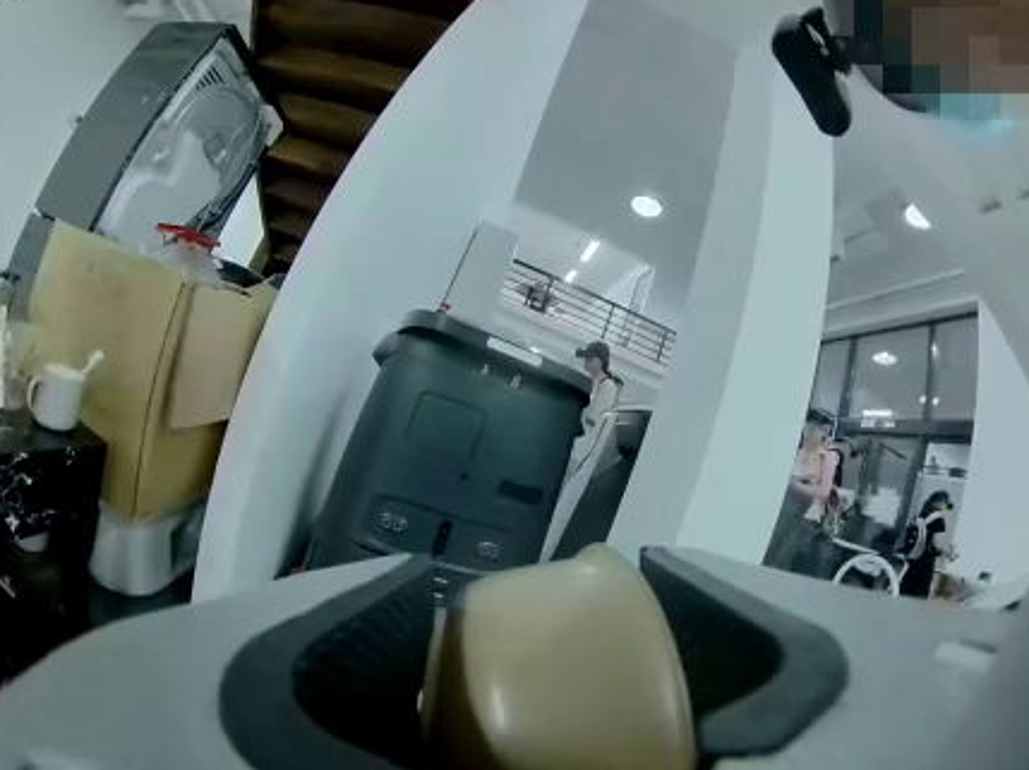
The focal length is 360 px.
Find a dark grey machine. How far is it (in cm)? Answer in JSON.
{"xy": [454, 464], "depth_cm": 80.1}
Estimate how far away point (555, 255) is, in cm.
569.7
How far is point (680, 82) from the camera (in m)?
3.222
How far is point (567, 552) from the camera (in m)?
1.180
